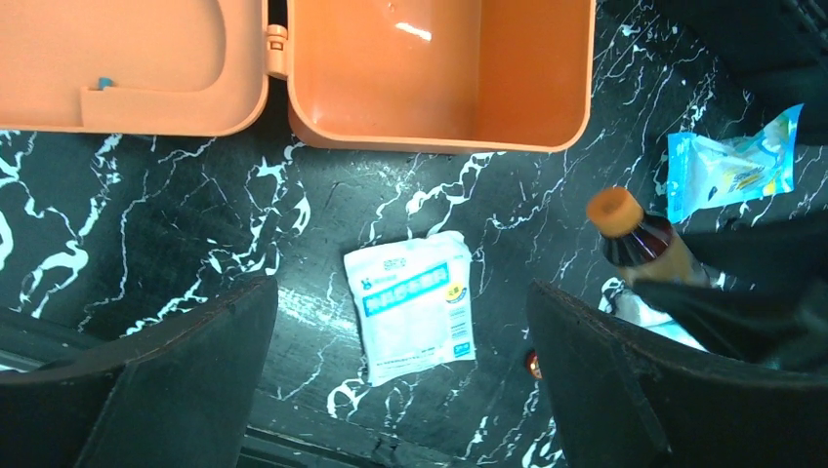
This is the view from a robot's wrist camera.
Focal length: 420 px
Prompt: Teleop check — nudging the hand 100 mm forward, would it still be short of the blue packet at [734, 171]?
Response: Yes

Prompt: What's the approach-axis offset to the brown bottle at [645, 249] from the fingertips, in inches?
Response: 3.1 in

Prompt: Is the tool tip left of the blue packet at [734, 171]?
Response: Yes

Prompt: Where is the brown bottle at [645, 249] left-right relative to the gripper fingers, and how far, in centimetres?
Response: Right: 15.1 cm

